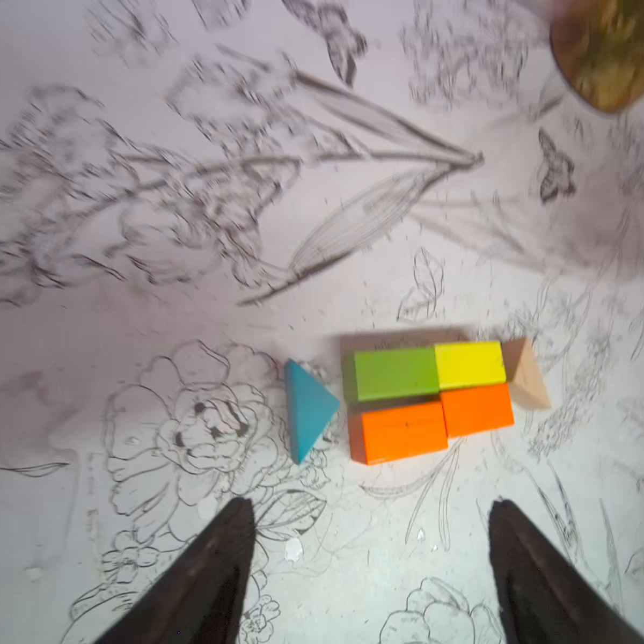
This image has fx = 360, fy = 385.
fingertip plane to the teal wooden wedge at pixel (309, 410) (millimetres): 107
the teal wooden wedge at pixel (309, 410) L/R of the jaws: left
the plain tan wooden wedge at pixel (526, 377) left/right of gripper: right
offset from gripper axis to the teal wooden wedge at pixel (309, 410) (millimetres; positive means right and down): -39, 57
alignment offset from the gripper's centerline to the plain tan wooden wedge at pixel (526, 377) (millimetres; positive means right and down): 118, 79
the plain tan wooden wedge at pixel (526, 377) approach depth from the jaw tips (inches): 6.6
